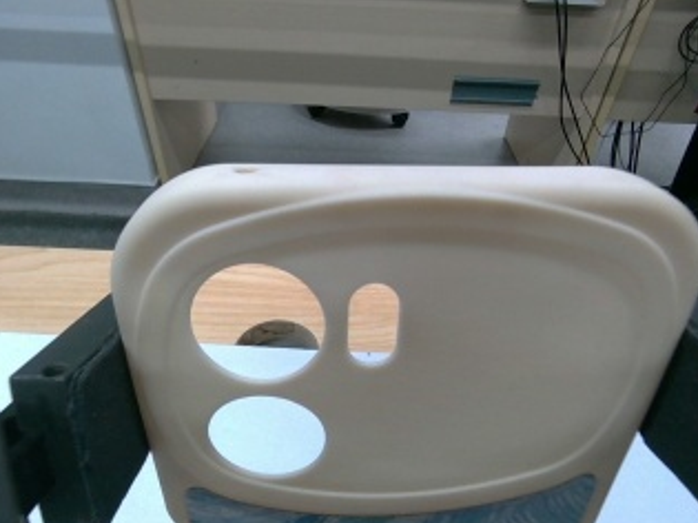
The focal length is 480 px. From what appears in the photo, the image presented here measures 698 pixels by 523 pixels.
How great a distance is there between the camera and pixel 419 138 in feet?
6.03

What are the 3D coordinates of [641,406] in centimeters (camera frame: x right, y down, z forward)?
(4.9, 2.4, 8.0)

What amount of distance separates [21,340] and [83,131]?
1230 mm

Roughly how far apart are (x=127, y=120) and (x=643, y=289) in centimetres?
140.9

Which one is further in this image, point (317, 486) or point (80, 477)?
point (317, 486)

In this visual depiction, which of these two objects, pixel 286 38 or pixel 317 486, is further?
pixel 286 38

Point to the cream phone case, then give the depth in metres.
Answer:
(411, 353), 0.074 metres

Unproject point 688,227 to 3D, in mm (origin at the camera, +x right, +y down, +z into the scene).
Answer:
(47, -5, 66)

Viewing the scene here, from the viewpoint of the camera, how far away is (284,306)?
288 mm

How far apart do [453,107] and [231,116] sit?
1030mm

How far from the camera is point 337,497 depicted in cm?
8.6

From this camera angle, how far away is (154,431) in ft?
0.26

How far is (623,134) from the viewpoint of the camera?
134.2 centimetres

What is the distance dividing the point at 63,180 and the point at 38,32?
1.369ft

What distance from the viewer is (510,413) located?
0.258ft

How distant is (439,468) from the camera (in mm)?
84

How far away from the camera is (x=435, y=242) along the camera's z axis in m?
0.07

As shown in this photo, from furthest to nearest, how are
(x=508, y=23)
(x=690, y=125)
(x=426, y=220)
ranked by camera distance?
(x=690, y=125), (x=508, y=23), (x=426, y=220)
